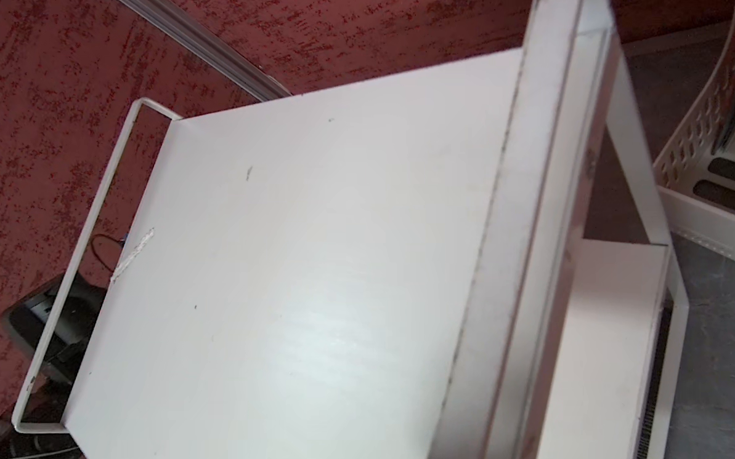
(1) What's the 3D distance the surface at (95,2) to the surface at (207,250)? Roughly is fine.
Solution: Around 631 millimetres.
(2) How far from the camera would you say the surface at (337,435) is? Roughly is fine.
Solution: Around 130 millimetres.
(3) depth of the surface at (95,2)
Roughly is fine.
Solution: Around 685 millimetres.
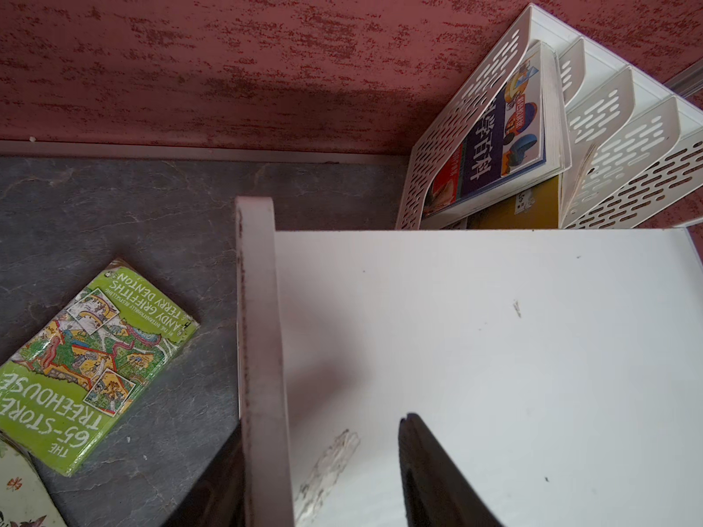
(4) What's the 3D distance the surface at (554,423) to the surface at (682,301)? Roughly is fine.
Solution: Around 131 millimetres.
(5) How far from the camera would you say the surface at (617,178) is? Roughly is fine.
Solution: Around 470 millimetres.
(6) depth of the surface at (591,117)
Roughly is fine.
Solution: Around 440 millimetres.
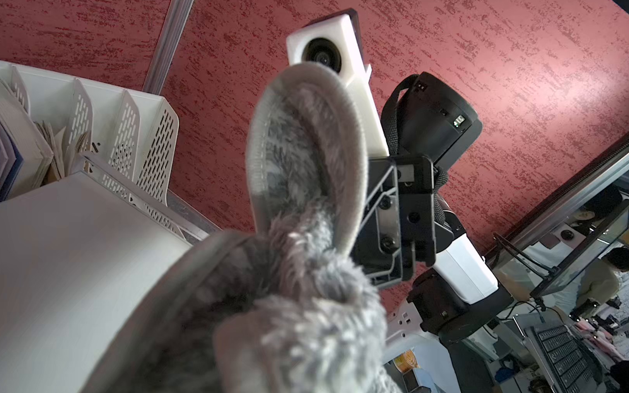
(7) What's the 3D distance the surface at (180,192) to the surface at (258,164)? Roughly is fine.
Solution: Around 864 millimetres.
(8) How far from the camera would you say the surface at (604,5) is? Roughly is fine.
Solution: Around 523 millimetres.
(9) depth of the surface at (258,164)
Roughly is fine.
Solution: Around 97 millimetres.
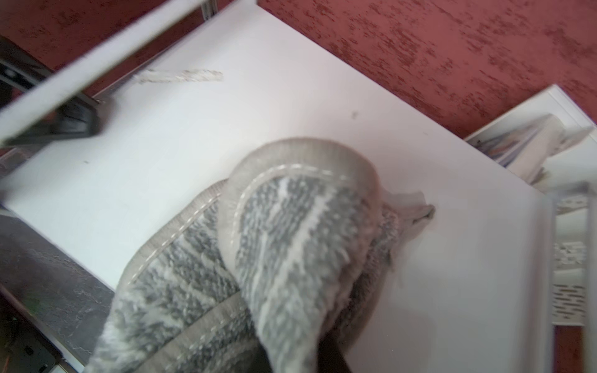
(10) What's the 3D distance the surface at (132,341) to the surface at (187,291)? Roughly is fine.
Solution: Around 22 millimetres.
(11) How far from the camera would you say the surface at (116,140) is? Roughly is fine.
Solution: Around 117 millimetres.
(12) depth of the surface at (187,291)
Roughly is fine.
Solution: Around 86 millimetres.
